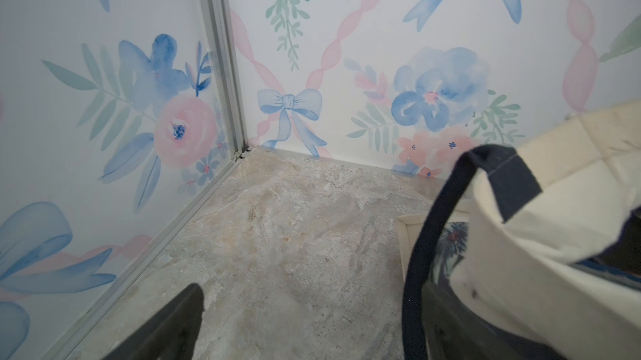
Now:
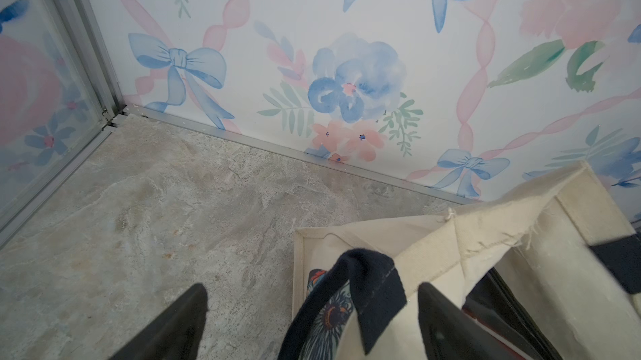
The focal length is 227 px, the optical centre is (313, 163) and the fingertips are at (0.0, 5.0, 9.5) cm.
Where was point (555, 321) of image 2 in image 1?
out of view
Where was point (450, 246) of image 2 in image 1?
[582, 141]
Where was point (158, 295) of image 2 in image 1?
[281, 267]
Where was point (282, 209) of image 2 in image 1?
[379, 211]
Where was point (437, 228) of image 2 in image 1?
[558, 127]
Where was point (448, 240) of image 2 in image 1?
[578, 135]
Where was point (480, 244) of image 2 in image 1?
[627, 143]
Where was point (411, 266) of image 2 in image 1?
[538, 157]
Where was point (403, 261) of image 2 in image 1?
[525, 151]
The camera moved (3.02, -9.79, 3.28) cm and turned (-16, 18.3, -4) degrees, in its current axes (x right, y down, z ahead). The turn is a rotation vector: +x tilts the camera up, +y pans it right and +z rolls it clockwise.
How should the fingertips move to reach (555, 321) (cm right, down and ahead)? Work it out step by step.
In image 1: out of view, so can't triangulate
Depth by eye: about 20.3 cm
Right of the camera: about 21.7 cm
Down from the camera: about 13.3 cm
From the fingertips = (right, down, depth) - fingertips = (21.7, 13.3, 20.3) - (0.0, 5.0, 9.5) = (21.7, 8.3, 10.8) cm
Between the fingers? no
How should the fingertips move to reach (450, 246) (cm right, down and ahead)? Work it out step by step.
In image 1: (582, 141)
Lens distortion: small
Without the rotation = (582, 141) rotated by (16, -18.3, 4) degrees = (463, 101)
Parallax in y = 101 - 246 = -145 px
Pixels from centre = 101 - 163 = -62 px
Depth = (focal length * move down - pixels from centre * move ahead) / parallax = (227 * (-9.79) - (-62) * 3.28) / (-145) = (-2222.33 - (-203.36)) / (-145) = -2018.97 / (-145) = 13.9 cm
Right of the camera: about 8.4 cm
Down from the camera: about 4.8 cm
From the fingertips = (right, down, depth) - fingertips = (8.4, 4.8, 13.9) - (0.0, 5.0, 9.5) = (8.4, -0.2, 4.4) cm
Between the fingers? no
